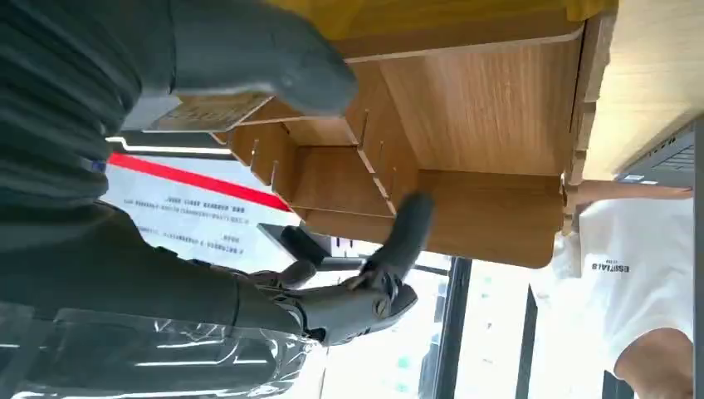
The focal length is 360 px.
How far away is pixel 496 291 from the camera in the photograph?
3214mm

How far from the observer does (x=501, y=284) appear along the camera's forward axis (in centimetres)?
321.1

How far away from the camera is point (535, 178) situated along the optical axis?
0.23 meters

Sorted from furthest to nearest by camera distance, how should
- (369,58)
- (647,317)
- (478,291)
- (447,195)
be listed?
1. (478,291)
2. (647,317)
3. (447,195)
4. (369,58)

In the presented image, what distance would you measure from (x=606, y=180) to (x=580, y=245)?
350 mm

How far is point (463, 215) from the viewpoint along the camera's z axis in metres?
0.25

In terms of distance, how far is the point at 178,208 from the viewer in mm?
3909

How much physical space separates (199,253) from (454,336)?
2592mm

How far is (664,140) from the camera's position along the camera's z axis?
1.091 ft

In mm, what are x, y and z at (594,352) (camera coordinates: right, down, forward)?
(516, 322, 760)

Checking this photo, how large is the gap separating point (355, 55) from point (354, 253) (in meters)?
1.37

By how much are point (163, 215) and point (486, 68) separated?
4.42 meters

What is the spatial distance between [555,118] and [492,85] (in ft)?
0.13

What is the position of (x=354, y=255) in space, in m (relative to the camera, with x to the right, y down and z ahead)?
(0.009, 0.219, 1.474)

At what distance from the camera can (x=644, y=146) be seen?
36.0 cm

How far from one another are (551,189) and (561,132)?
0.04 metres

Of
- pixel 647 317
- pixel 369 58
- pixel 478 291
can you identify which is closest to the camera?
pixel 369 58

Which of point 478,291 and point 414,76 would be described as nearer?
point 414,76

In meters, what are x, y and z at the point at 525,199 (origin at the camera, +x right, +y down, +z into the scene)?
(0.111, -0.001, 0.229)

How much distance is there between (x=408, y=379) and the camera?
3.41 m

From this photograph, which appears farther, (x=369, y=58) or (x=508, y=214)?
(x=508, y=214)

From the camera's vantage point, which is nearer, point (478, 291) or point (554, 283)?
point (554, 283)

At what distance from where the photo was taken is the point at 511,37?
0.363ft
